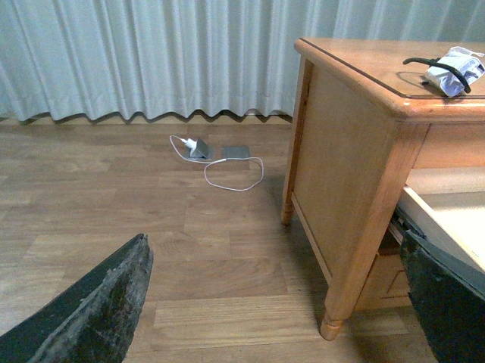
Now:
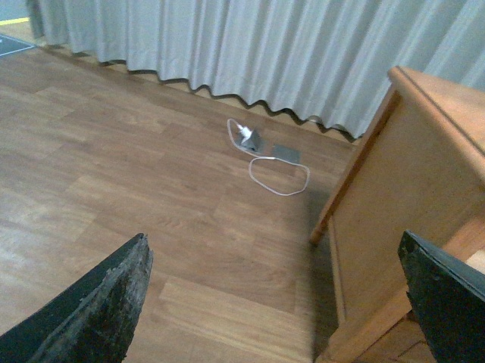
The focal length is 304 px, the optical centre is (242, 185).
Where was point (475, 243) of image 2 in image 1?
[405, 164]
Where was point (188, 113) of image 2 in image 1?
[129, 143]
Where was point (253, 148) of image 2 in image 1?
[203, 156]
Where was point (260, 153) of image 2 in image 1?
[211, 159]
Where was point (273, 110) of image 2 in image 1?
[211, 115]
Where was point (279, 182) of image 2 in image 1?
[237, 179]
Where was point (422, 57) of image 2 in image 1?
[327, 27]
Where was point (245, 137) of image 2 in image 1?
[192, 148]
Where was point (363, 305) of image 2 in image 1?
[340, 258]
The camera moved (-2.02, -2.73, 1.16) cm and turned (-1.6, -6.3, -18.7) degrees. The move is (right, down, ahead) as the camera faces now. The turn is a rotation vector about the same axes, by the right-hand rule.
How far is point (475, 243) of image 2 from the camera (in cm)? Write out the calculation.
Match in image 1: (405, 164)
Lens distortion: small
Without the rotation = (405, 164) rotated by (1.6, 6.3, 18.7) degrees = (450, 217)
Disparity in y = 217 - 243 = -26 px
Pixels from centre = 217 - 185 = 32 px
Depth = (focal length × move down - pixels from centre × move ahead) / disparity = (304 × (-2.73) - 32 × 1.16) / (-26) = (-829.92 - 37.12) / (-26) = -867.04 / (-26) = 33.3 cm
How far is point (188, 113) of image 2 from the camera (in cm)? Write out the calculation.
Match in image 1: (129, 143)
Lens distortion: small
Without the rotation = (129, 143) rotated by (1.6, 6.3, 18.7) degrees = (185, 108)
Disparity in y = 108 - 113 = -5 px, too small to triangulate
Estimated depth ≈ 142.4 cm
